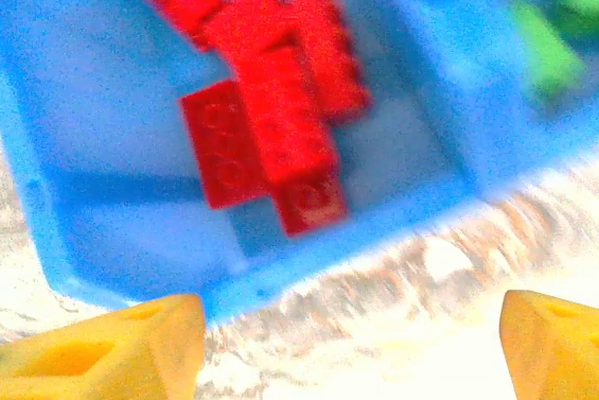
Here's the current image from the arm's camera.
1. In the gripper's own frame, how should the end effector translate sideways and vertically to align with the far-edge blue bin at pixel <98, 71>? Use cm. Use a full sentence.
Aligning the claw with the far-edge blue bin at pixel <98, 71> in gripper coordinates takes 12.3 cm left and 2.4 cm up.
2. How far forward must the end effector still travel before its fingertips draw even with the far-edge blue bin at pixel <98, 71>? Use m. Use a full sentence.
Only counting the approach direction, the far-edge blue bin at pixel <98, 71> is forward of the fingertip plane by 0.129 m.
